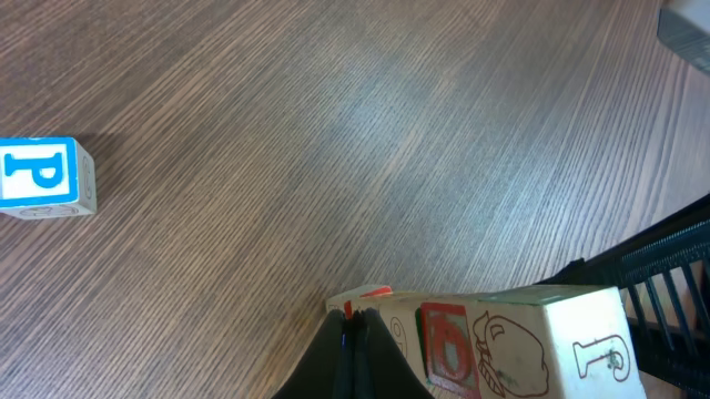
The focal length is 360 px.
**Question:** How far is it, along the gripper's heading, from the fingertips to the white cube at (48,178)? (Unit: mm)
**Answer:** Close to 68 mm.

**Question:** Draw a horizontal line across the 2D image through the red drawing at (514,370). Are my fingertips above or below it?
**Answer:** The fingertips appear above the red drawing at (514,370) in the 2D image.

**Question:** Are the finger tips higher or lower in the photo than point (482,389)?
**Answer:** In the photo, the finger tips appear higher than point (482,389).

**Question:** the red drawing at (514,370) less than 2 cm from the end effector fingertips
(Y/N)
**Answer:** N

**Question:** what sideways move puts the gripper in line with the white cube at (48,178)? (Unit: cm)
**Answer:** It's 13 cm left.

